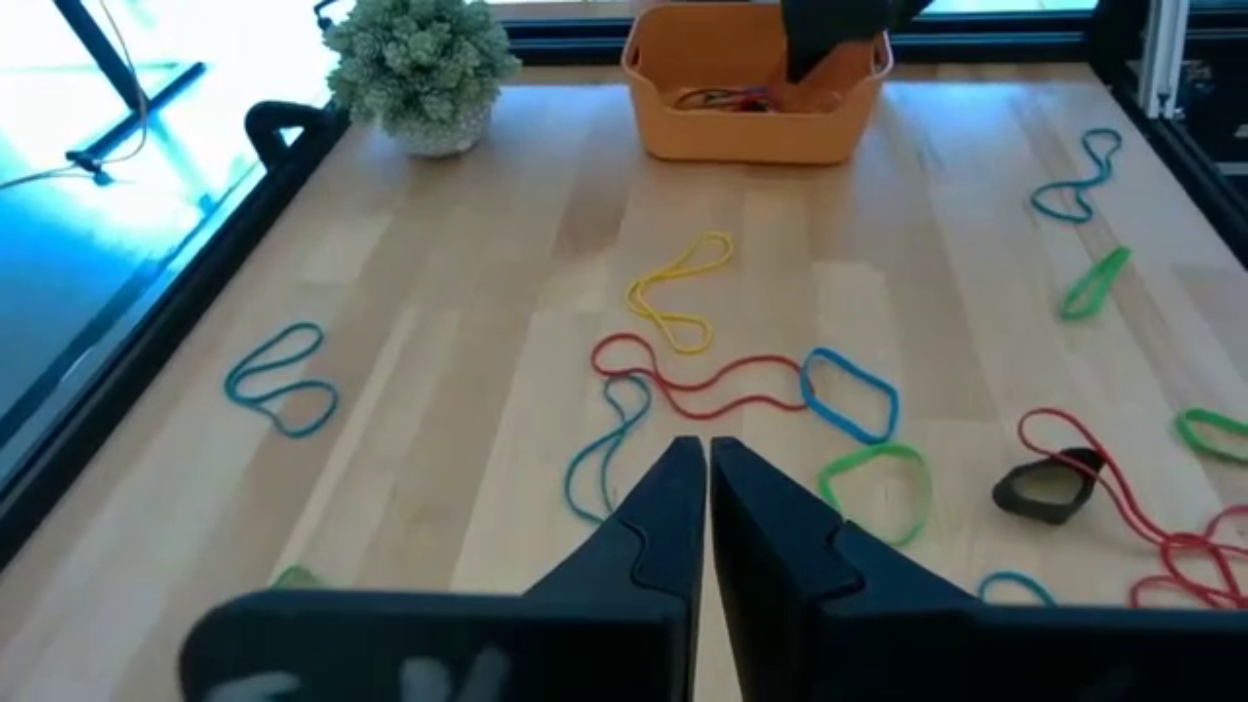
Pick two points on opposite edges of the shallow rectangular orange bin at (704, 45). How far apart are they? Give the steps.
Real span: about 18.6 cm
Opposite edges: (627, 78), (881, 88)
Span in pixels = sqrt((881 - 627)^2 + (88 - 78)^2) = 254 px
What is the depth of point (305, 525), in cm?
33.4
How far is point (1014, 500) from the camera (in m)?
0.305
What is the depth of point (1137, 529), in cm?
30.0
